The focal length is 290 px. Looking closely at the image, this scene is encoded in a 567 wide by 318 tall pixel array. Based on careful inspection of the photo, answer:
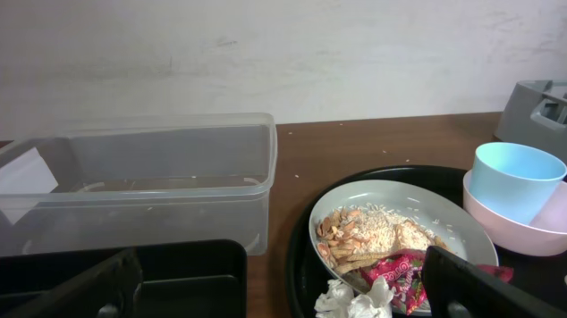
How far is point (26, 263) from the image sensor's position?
26.7 centimetres

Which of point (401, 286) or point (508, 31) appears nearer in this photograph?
point (401, 286)

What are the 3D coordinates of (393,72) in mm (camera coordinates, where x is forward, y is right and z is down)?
(596, 226, -178)

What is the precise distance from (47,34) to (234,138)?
38.9 cm

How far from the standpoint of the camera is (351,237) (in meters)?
0.303

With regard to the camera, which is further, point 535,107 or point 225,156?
point 535,107

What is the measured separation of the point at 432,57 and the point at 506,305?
0.634 metres

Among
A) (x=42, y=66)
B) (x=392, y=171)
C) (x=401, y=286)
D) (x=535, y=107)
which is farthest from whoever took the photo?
(x=42, y=66)

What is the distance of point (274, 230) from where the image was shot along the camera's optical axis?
352 mm

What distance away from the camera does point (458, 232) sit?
0.327 metres

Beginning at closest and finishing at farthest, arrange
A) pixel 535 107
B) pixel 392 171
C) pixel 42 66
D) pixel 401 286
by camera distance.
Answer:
1. pixel 401 286
2. pixel 392 171
3. pixel 535 107
4. pixel 42 66

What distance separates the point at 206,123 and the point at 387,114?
0.410 meters

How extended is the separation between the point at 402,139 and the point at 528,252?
293mm

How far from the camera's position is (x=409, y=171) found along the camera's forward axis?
0.409 metres

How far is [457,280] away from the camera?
7.7 centimetres

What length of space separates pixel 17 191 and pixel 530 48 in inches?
35.92

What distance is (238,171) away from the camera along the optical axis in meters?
0.448

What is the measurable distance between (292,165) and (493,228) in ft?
0.916

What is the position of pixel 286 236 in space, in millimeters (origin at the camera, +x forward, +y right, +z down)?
(344, 4, 92)

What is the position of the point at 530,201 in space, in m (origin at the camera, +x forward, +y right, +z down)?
(0.285, 0.246, 0.042)

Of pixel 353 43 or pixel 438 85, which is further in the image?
pixel 438 85

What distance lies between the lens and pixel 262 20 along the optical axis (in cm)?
52.4

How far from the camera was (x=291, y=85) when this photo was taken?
0.588 metres
